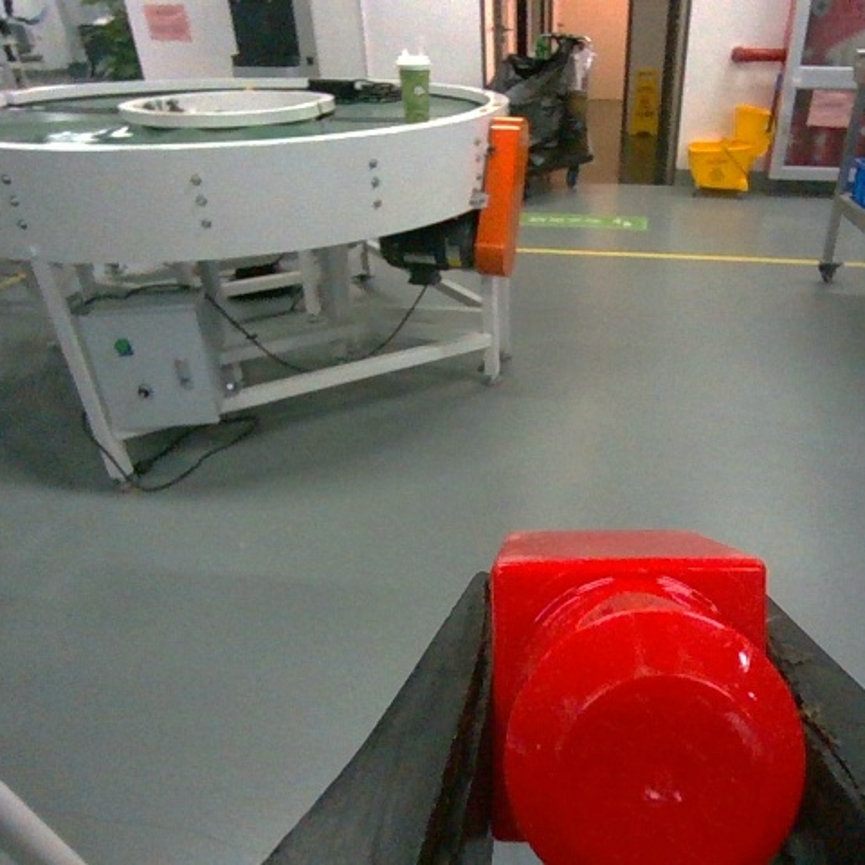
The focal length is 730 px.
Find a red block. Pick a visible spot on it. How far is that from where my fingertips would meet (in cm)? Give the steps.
Where the fingertips would meet: pixel (603, 614), depth ≈ 10.1 cm
Red block: pixel (647, 730), depth ≈ 6.3 cm
Forward = object depth - fingertip depth = 6.3 - 10.1 = -3.8 cm
Right of the fingertips ≈ 0.1 cm
Down from the fingertips ≈ 0.2 cm
Distance = √(forward² + right² + down²) = √((-3.8)² + 0.1² + 0.2²) = 3.8 cm
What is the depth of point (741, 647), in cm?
6.6
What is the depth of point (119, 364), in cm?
172.3
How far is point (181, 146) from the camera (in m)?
1.47
